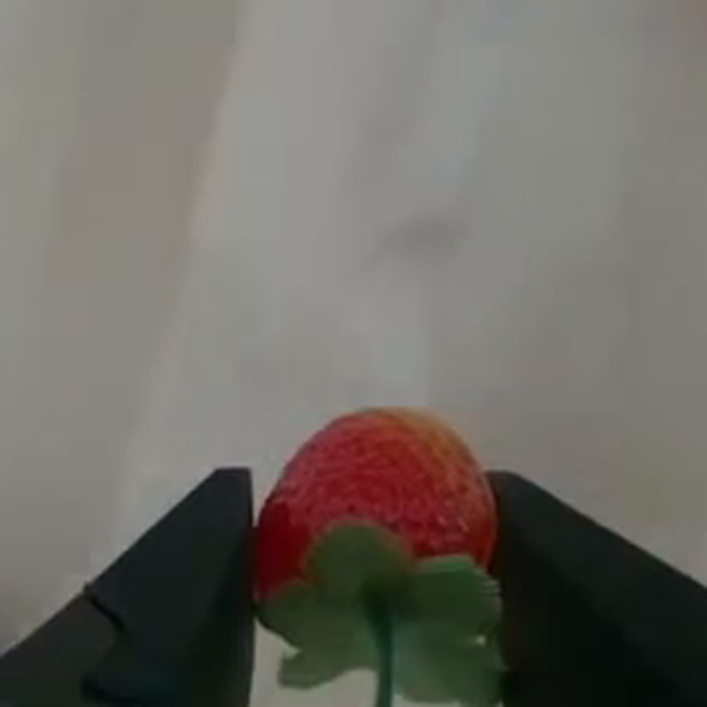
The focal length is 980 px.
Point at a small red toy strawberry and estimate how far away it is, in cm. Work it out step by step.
Pixel: (380, 600)
Edges: (297, 649), (495, 644)
Span in pixels = √((495 − 297)² + (649 − 644)²) = 198 px
Physical span ≈ 1.9 cm
Distance = focal length × physical span ÷ span in pixels = 980 × 1.9 ÷ 198 = 9.4 cm
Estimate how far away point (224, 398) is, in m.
0.168
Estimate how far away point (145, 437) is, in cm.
17.1
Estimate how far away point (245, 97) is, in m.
0.170
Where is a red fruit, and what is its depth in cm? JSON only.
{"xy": [386, 470], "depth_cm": 9.6}
